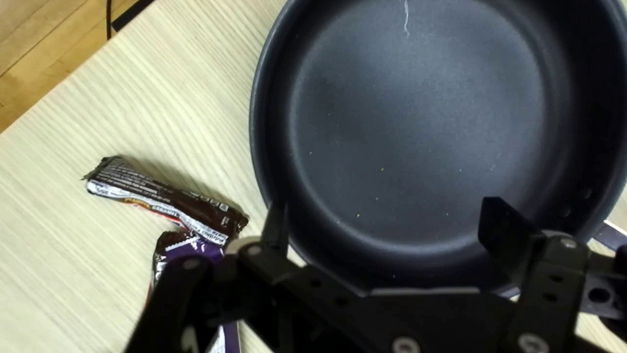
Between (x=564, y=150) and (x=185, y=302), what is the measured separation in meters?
0.33

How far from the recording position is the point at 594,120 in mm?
282

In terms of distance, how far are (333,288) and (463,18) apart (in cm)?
27.5

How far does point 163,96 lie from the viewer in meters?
0.29

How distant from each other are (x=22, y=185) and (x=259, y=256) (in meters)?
0.29

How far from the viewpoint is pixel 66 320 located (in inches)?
12.58

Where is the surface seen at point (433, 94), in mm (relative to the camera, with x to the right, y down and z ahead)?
(97, -65, 298)

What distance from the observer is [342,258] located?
0.963 ft

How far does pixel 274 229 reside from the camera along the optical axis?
13.1cm

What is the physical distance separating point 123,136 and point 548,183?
1.186ft

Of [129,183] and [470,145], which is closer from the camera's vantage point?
[129,183]

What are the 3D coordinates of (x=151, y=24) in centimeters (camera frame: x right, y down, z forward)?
(-12.8, -11.5, 27.8)

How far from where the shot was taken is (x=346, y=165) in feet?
1.00

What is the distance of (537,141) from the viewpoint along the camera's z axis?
1.020ft

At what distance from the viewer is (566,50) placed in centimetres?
28.2

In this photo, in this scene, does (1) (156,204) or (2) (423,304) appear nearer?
(2) (423,304)

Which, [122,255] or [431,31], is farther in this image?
[122,255]
